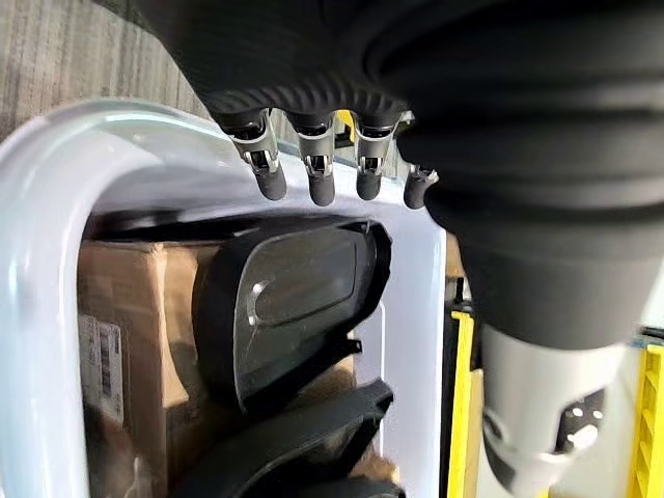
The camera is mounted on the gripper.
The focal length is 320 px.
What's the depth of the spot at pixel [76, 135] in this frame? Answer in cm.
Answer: 10.8 cm or so.
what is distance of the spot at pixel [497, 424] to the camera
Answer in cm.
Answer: About 7.1 cm.
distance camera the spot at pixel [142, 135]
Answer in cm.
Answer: 12.7 cm, roughly.
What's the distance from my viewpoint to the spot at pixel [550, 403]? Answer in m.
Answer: The camera is 0.062 m from the spot at pixel [550, 403].
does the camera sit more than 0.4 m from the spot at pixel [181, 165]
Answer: Nope.
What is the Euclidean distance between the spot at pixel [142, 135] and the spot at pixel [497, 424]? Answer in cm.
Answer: About 15.1 cm, straight-line.
